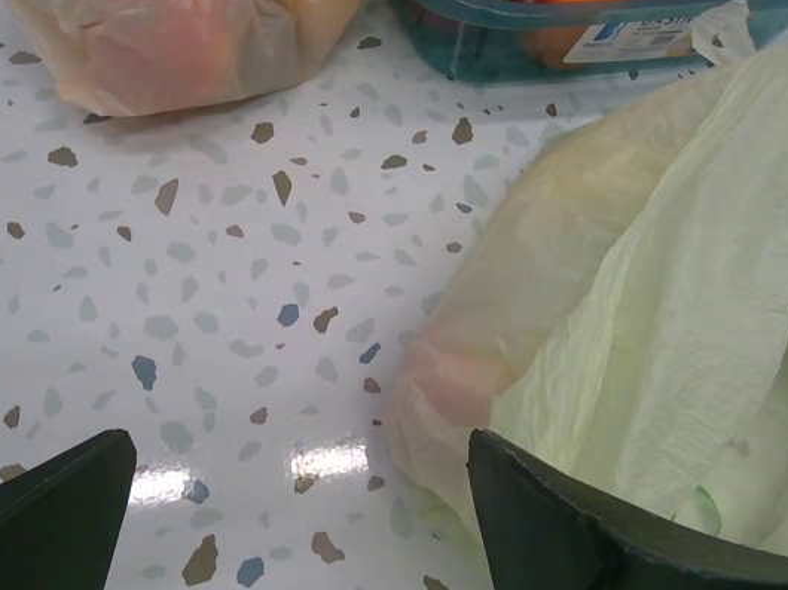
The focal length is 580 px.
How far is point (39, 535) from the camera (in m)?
0.099
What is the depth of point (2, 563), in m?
0.088
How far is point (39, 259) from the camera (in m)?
0.346
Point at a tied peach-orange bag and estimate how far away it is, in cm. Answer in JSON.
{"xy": [173, 45], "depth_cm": 31.3}
